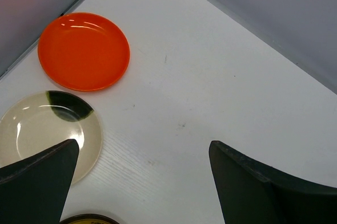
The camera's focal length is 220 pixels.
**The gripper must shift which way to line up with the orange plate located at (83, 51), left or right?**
left

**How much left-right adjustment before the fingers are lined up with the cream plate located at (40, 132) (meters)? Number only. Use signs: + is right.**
-0.166

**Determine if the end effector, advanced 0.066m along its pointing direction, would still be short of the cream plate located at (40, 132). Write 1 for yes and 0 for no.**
1

